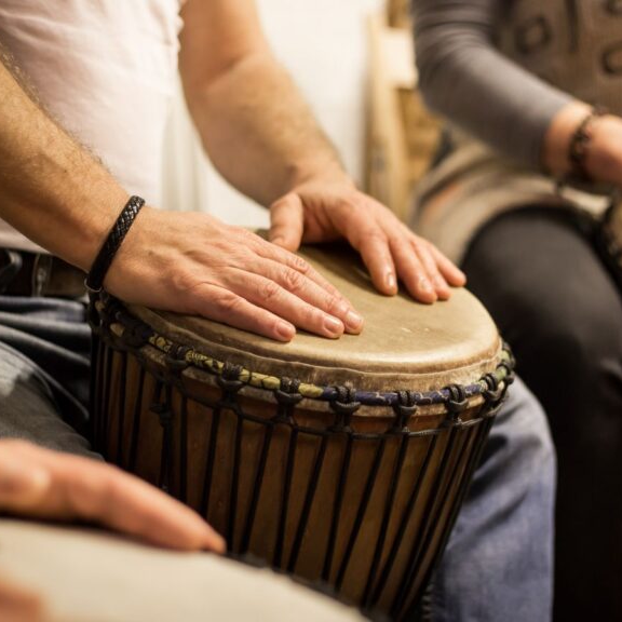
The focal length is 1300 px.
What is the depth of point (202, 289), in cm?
90.8
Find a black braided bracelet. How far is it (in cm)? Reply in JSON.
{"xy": [112, 243], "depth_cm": 93.3}
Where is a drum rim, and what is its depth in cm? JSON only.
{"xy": [291, 388], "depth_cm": 88.6}
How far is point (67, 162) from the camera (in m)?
0.94
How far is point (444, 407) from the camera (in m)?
0.93
